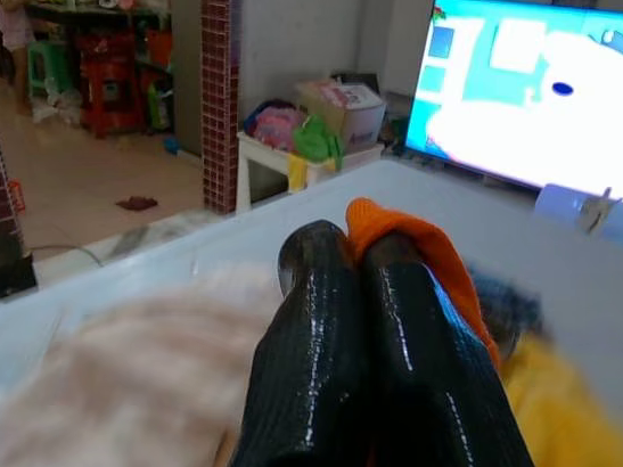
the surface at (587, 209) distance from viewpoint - 128.5 centimeters
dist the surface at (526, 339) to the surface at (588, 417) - 9.5 centimeters
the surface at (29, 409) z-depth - 23.3 centimeters
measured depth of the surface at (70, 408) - 23.0 centimeters
